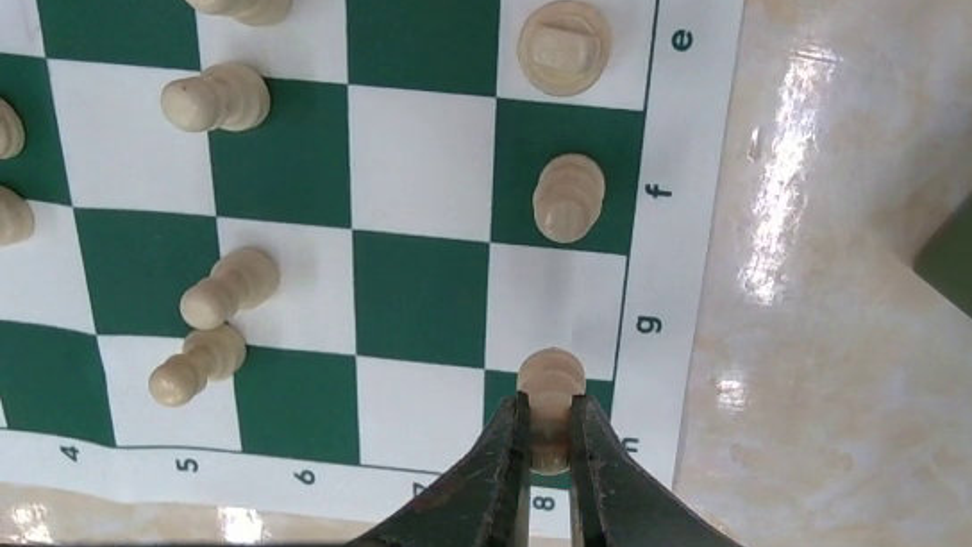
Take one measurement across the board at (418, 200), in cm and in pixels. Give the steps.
True size ≈ 18.2 cm
Edge pixels: (27, 200), (712, 200)
Size in pixels = 712 − 27 = 685 px
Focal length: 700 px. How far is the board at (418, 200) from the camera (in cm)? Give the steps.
Distance from the camera = focal length × true size ÷ size in pixels = 700 × 18.2 ÷ 685 = 18.6 cm
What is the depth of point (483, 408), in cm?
20.4
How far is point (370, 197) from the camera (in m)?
0.182
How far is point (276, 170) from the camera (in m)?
0.181
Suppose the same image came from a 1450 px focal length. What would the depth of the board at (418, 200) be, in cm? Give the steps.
Distance from the camera = focal length × true size ÷ size in pixels = 1450 × 18.2 ÷ 685 = 38.5 cm
